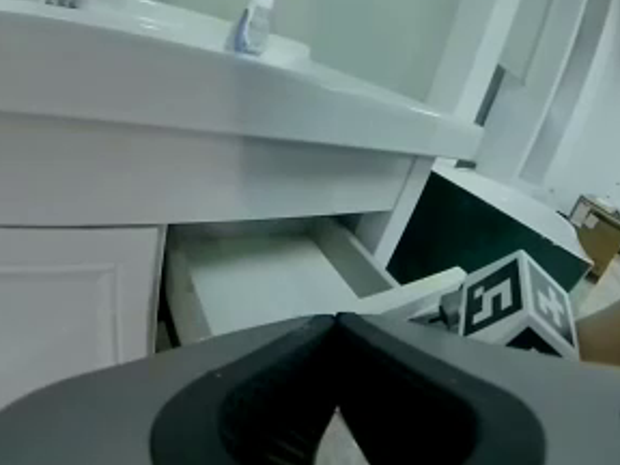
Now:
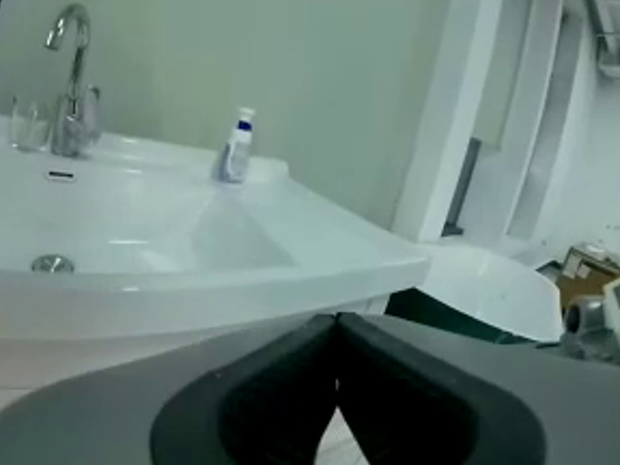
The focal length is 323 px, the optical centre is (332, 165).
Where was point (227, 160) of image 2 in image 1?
[244, 26]
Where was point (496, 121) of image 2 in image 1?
[523, 54]
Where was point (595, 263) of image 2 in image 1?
[604, 215]
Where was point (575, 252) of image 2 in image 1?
[585, 201]
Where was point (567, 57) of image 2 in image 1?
[599, 2]
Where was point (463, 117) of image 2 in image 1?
[494, 36]
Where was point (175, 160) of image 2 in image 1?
[186, 25]
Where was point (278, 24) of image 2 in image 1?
out of view
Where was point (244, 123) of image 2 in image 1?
out of view
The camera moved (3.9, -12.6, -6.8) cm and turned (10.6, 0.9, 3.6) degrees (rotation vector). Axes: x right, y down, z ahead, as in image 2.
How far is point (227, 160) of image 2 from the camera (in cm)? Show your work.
Same point in image 1: (244, 26)
Lens distortion: too large to triangulate
Estimated depth: about 66.3 cm
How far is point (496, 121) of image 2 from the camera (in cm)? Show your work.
Same point in image 1: (523, 54)
Lens distortion: too large to triangulate
Estimated depth: about 187.1 cm
